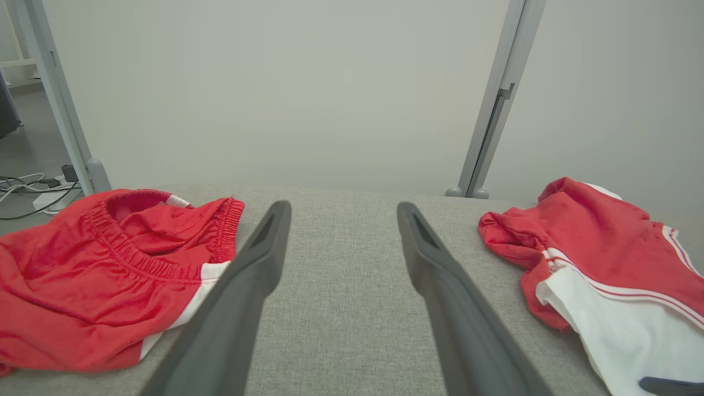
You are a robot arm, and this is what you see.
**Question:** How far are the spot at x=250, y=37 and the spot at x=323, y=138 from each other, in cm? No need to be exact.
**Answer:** About 26 centimetres apart.

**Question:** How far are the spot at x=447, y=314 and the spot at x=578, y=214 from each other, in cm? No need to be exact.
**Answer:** About 33 centimetres apart.

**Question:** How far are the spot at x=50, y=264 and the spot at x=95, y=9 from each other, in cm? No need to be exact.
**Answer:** About 63 centimetres apart.

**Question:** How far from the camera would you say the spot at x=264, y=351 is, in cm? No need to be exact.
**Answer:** I'd estimate 19 centimetres.

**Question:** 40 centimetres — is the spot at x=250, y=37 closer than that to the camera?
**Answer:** No

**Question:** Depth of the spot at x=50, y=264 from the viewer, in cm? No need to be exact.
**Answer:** Close to 22 centimetres.

